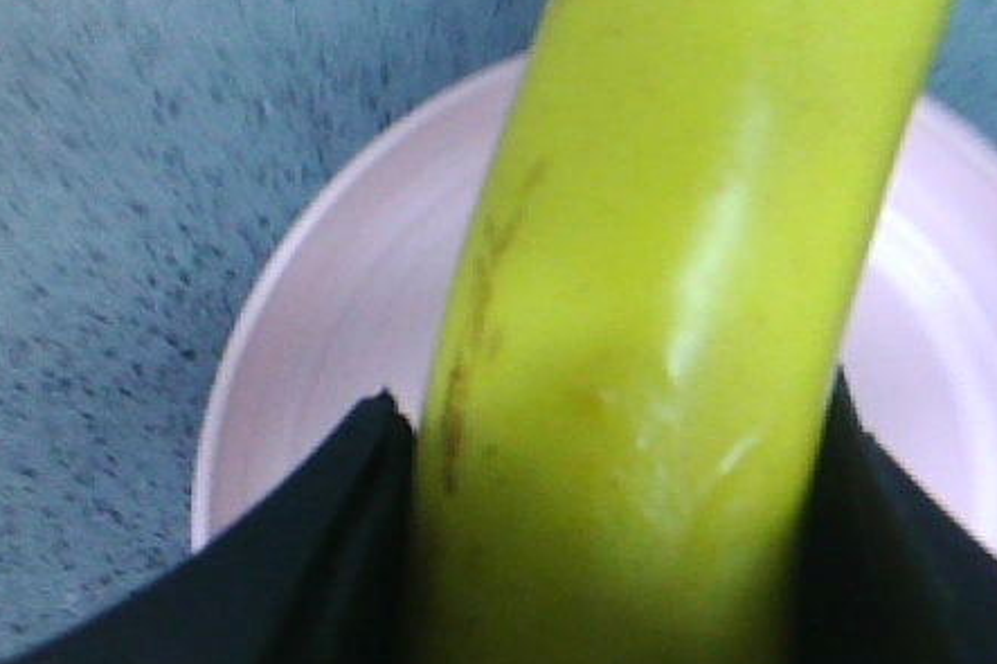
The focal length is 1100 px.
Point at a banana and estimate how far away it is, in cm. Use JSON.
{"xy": [739, 37], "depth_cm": 10.0}
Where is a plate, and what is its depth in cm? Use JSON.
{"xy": [993, 374], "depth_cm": 25.5}
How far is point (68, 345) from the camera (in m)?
0.241
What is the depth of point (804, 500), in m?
0.107
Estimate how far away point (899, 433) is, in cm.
25.6
